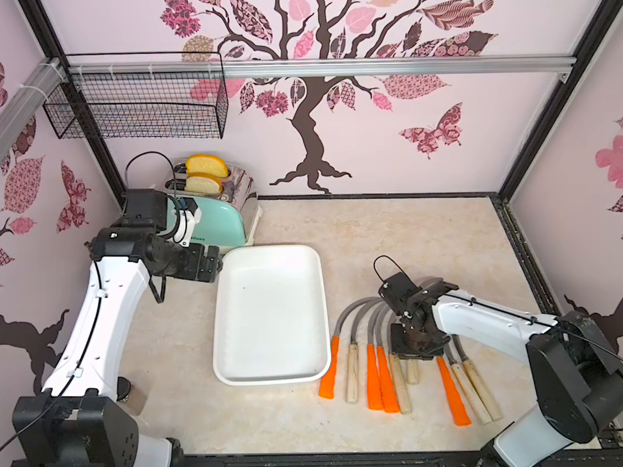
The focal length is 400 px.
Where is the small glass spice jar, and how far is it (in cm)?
(126, 393), 77.4 cm
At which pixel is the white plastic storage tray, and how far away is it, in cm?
(271, 328), 94.1 cm
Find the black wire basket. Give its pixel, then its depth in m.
(120, 113), 1.078 m
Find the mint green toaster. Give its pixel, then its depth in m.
(221, 223), 1.003 m
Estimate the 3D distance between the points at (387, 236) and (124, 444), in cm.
85.7
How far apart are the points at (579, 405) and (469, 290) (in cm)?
59.6
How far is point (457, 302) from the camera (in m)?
0.621
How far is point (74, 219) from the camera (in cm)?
101.8
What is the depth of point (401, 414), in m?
0.833
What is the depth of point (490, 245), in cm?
112.2
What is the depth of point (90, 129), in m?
1.042
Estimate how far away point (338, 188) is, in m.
1.262
